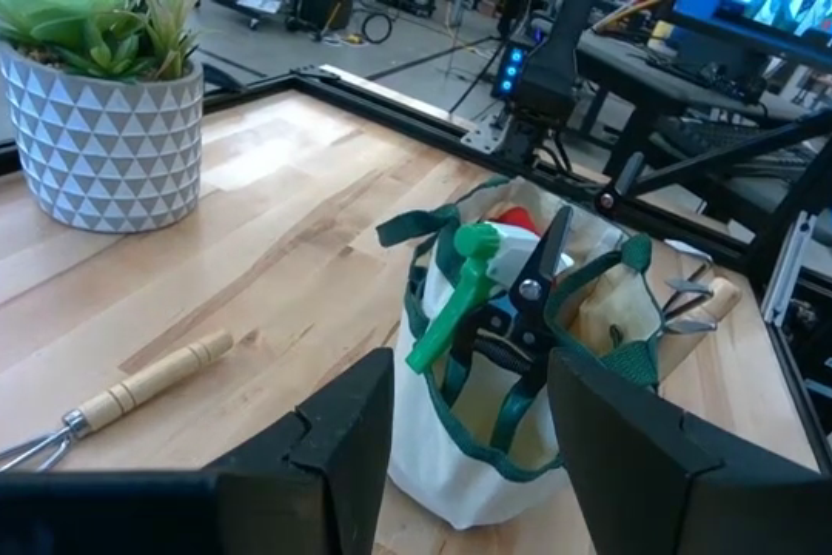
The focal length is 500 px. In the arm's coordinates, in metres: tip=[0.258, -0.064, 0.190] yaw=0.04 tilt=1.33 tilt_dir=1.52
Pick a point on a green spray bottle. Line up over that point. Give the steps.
Green spray bottle: pixel (473, 281)
Going straight down, the gripper lands: below the image
Error right in the image ≈ 0.025 m
Error up in the image ≈ 0.102 m
Image right, in the arm's axes = (cos(yaw), sin(yaw)) = (cos(0.04), sin(0.04)) = (0.999, 0.040)
Image up, in the arm's axes = (-sin(yaw), cos(yaw)) = (-0.040, 0.999)
Move = error right × image right + error up × image up = 0.025 × (0.999, 0.040) + 0.102 × (-0.040, 0.999) = (0.021, 0.103) m
Target = tip + move = (0.258, -0.064) + (0.021, 0.103) = (0.279, 0.039) m
Length of the move = √(0.021² + 0.103²) = 0.105 m
Lined up before the move (within 0.02 m)? 0.105 ≥ 0.02, so no
